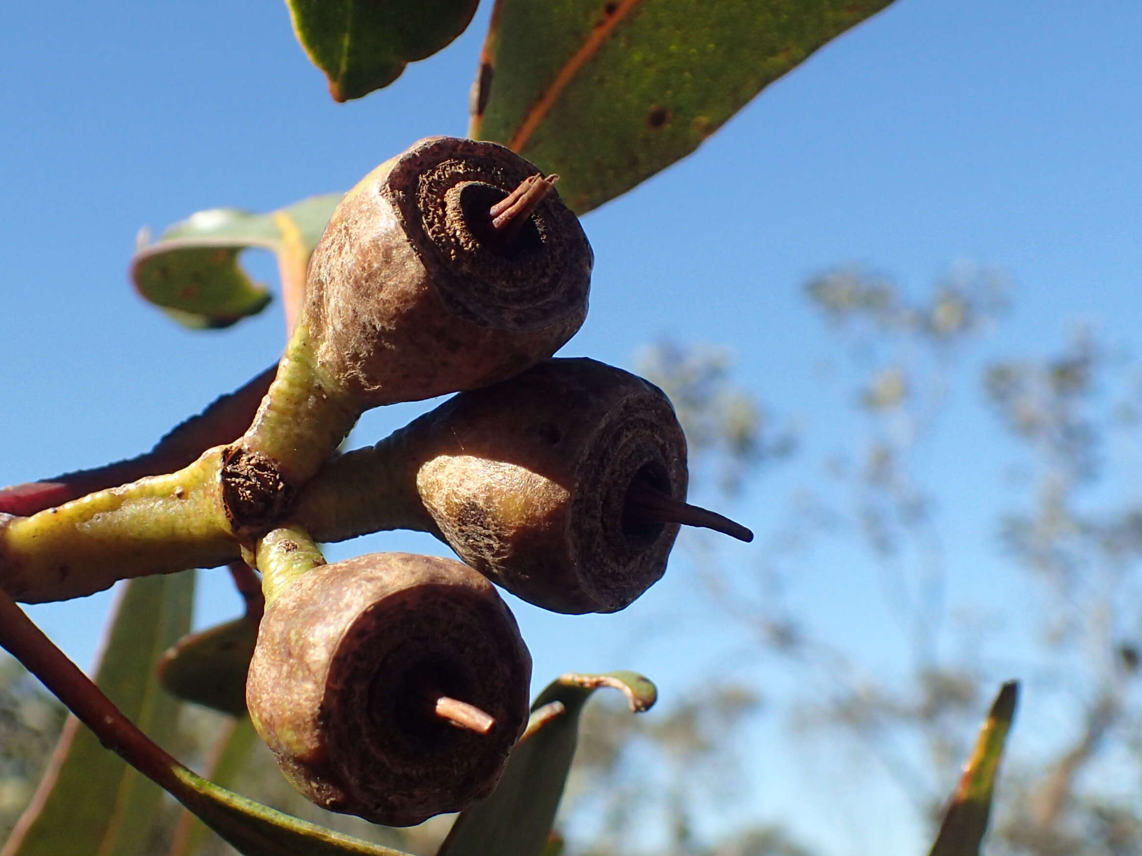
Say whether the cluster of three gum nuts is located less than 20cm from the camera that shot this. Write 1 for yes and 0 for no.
1

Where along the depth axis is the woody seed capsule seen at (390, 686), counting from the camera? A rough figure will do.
9cm

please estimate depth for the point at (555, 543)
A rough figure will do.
9cm

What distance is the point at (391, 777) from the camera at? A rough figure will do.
9cm

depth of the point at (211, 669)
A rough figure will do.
13cm

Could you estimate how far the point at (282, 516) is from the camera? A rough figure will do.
10cm

